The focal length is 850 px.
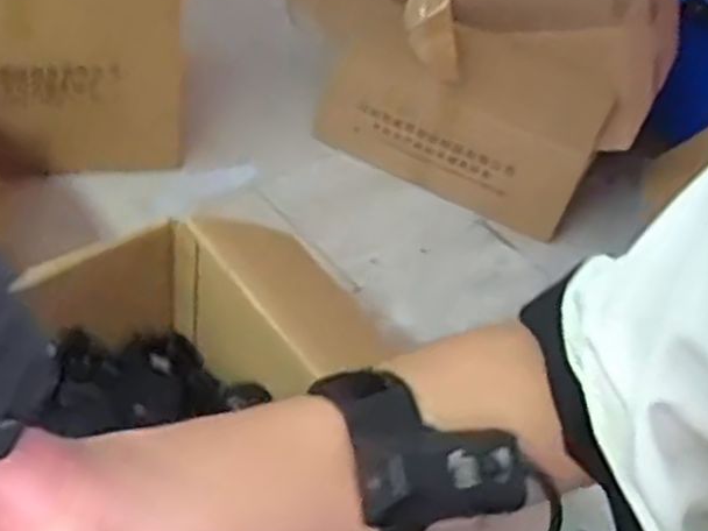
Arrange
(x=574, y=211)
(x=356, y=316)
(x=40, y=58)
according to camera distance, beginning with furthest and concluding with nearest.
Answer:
1. (x=574, y=211)
2. (x=40, y=58)
3. (x=356, y=316)

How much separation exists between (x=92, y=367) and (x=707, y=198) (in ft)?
2.300

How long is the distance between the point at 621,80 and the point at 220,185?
0.713 meters

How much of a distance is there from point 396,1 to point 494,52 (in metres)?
0.205

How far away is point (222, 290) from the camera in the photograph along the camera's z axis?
93.3 cm

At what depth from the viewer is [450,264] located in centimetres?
154.2

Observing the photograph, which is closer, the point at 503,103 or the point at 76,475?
the point at 76,475

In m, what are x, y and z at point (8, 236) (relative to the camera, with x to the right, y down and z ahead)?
(-0.593, -0.049, 1.413)

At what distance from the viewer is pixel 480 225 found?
1.638m

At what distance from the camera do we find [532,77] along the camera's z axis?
1.400 metres

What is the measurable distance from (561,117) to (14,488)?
1.292 meters

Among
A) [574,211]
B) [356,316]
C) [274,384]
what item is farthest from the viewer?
[574,211]

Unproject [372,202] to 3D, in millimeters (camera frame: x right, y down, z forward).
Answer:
(28, -115, 1545)

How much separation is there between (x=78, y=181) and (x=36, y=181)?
72mm

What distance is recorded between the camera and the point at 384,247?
1.502 metres

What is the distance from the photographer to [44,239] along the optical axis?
143.7 cm

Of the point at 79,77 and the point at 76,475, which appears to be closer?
the point at 76,475

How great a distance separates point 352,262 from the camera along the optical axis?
4.838 ft

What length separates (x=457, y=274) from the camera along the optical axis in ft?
5.126

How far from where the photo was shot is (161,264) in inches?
39.12

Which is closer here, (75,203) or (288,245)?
(288,245)

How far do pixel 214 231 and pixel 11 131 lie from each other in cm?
64.4

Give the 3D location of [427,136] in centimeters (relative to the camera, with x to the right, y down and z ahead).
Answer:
(13.0, -23.6, 157.7)
